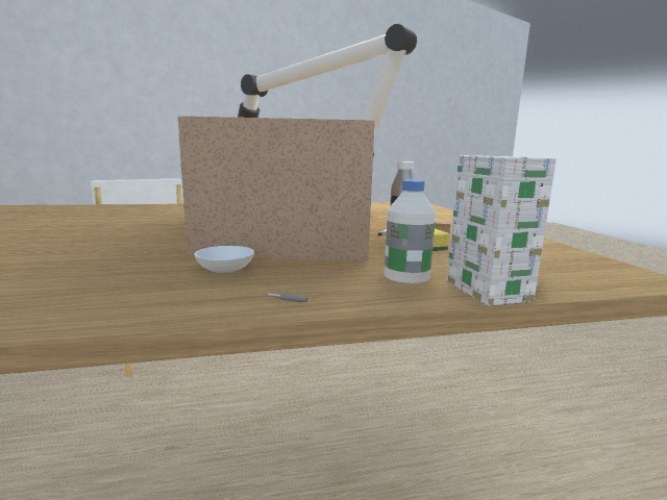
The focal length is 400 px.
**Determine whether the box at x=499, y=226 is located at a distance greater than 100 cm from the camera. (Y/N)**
N

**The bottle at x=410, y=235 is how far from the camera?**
About 53.9 cm.

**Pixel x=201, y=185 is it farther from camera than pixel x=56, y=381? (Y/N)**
N

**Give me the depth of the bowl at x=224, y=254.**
62.4 cm or so.

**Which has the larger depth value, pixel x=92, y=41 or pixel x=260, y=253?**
That's pixel x=92, y=41.

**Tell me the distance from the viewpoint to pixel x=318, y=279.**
Close to 56.0 cm.

